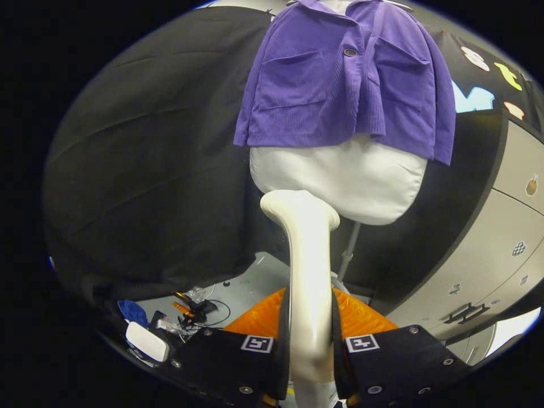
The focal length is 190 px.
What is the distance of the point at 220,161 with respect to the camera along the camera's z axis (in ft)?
2.80

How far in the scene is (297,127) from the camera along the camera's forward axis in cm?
26.5

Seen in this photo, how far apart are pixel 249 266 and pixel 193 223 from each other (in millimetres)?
552

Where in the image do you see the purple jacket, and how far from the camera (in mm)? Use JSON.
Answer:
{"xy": [338, 85], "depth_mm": 200}

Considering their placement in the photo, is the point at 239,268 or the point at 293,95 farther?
the point at 239,268

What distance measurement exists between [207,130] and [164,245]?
2.191 ft

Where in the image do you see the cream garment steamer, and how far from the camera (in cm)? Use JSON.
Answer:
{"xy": [308, 267], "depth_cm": 12.1}

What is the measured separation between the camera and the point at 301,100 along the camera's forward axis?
9.85 inches

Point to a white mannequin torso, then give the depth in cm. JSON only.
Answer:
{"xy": [338, 175], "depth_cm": 25.6}

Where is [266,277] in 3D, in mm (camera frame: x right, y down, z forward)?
(-52, 538, 1115)

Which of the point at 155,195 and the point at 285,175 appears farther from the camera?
the point at 155,195

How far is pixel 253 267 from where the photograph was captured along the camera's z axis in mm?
1197

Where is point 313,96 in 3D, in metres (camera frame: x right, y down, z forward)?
(0.054, -0.192, 0.237)

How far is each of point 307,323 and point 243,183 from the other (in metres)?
0.94

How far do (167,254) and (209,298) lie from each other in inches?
17.47

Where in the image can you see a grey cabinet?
(513,227)

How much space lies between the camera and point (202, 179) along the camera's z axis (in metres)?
0.83

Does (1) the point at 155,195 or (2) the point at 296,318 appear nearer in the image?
(2) the point at 296,318

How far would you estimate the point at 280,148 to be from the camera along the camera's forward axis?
0.964ft

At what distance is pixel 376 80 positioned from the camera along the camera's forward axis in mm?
169

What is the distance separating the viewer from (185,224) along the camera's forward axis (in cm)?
86.6
